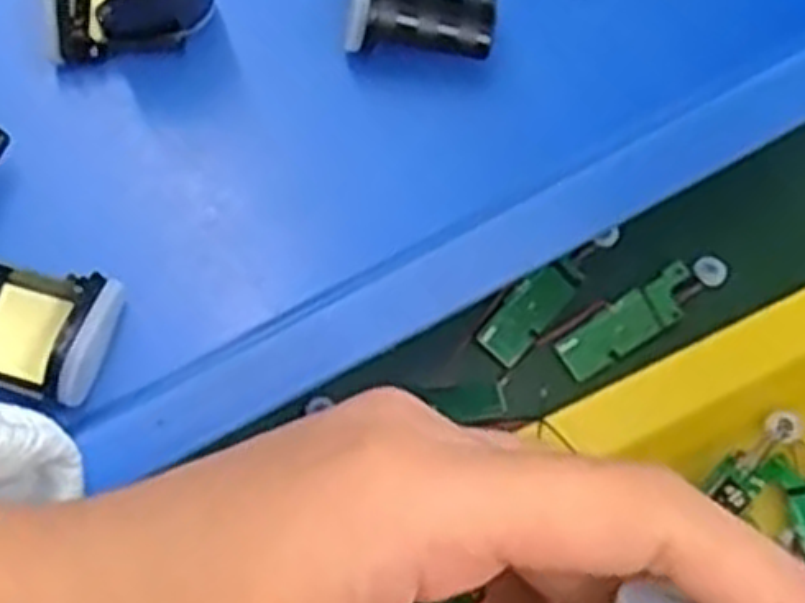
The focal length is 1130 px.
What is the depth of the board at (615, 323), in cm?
31.0
